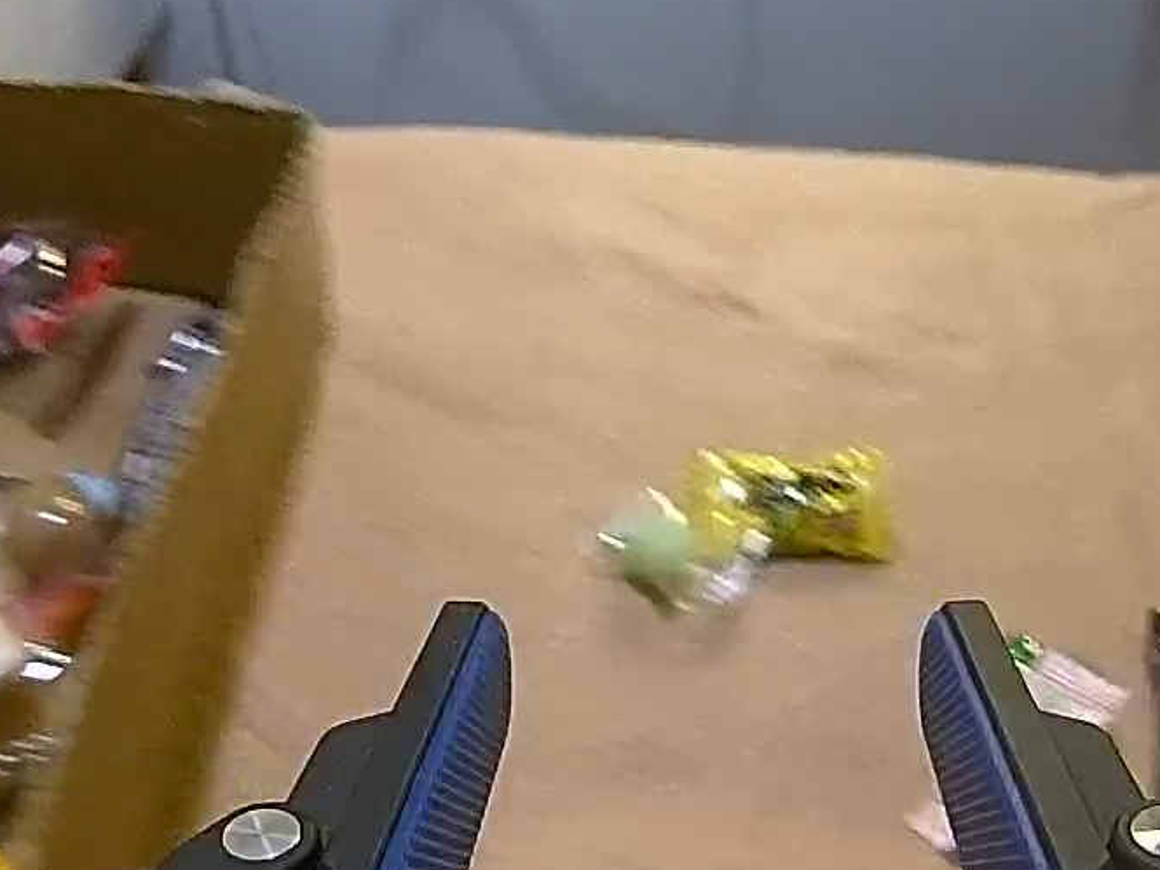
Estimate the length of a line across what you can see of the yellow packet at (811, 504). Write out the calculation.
True size ≈ 4.7 cm
Edge pixels: (688, 504), (885, 504)
Size in the image = 885 - 688 = 197 px
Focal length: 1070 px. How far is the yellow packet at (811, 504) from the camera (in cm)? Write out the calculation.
Distance from the camera = focal length * true size / size in the image = 1070 * 4.7 / 197 = 25.5 cm
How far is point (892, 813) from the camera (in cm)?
19.8
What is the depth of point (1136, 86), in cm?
83.6
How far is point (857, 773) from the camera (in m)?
0.20
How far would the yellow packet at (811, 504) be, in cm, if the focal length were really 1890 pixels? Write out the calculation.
Distance from the camera = focal length * true size / size in the image = 1890 * 4.7 / 197 = 45.1 cm
